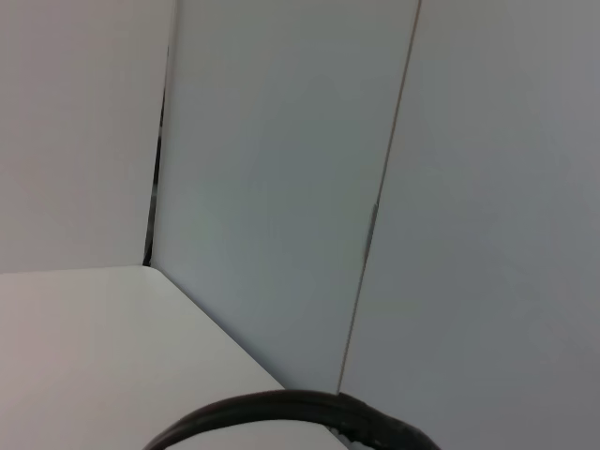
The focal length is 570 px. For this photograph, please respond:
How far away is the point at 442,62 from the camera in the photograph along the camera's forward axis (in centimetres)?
39.6

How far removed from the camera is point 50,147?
668mm

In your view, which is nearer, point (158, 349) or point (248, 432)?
point (248, 432)

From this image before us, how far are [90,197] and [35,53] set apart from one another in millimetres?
179

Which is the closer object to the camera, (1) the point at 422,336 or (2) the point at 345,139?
(1) the point at 422,336

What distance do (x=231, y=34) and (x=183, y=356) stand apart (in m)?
0.340

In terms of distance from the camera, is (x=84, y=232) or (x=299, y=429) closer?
(x=299, y=429)

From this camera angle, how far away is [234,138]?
61.1 centimetres

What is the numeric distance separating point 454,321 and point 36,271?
535 mm

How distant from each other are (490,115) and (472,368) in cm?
17.1

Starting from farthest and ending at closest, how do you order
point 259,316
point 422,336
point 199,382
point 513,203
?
point 259,316, point 199,382, point 422,336, point 513,203

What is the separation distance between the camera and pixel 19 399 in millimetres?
463

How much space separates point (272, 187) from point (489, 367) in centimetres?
27.3

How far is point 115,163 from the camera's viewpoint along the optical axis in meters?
0.720

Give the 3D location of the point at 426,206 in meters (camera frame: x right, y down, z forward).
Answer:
(0.087, -0.014, 0.414)

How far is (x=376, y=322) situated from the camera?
46.0 centimetres

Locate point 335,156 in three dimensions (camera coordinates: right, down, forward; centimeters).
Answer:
(2.5, -6.0, 48.7)

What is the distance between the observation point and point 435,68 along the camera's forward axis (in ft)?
1.316

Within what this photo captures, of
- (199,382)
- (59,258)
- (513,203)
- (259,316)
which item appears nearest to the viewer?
(513,203)

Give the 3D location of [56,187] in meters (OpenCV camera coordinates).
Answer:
(-0.300, -0.047, 0.689)

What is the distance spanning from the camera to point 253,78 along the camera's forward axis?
22.69 inches

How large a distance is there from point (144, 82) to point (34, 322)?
12.27 inches

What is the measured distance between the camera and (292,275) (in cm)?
54.3
